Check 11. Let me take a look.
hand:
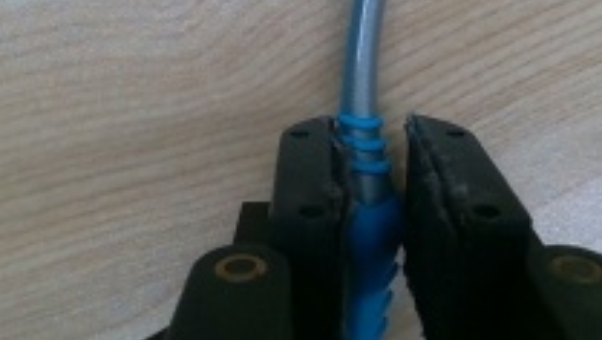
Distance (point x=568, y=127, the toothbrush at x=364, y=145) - 4.4 cm
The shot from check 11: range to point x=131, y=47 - 10.9 cm
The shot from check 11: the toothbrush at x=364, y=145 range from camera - 8.8 cm
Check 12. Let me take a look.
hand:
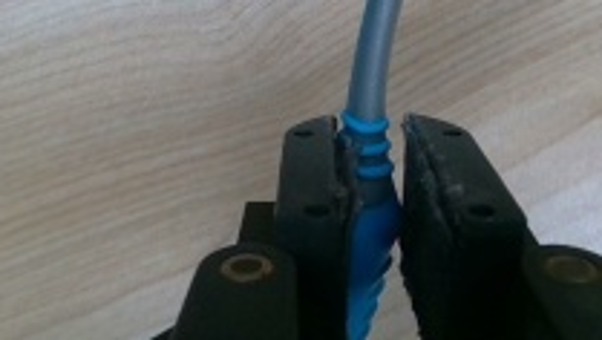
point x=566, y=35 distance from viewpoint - 13.7 cm
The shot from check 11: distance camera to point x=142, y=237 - 11.3 cm
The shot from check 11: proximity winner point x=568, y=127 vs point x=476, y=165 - point x=476, y=165
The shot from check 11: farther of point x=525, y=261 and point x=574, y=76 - point x=574, y=76
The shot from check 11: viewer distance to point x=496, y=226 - 7.0 cm
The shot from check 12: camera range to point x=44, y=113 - 14.3 cm
